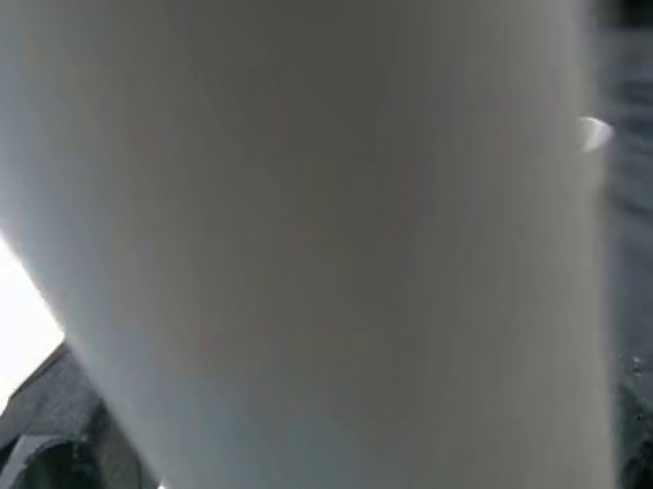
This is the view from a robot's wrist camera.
How much farther away does the point at (67,442) sit than the point at (433,49)? Answer: 2.0 cm
how far is the point at (57,97) from the point at (0,57) in real life Answer: 0.5 cm
How far is the point at (107,198) from me, looking through this camera? Answer: 4.5 cm
If you stretched a string from the point at (433,49) straight to the point at (67,442), how long would it be? Answer: 5.5 cm
Give me the depth of the point at (57,97). Answer: 4.1 cm
Give the 3D distance separating the point at (323,232) and the point at (107,198). Answer: 1.8 cm
For this image, determine the depth of the point at (0,57). Answer: 4.0 cm
How far away does the point at (179,195) sit from the point where this was shot? Answer: 4.4 cm
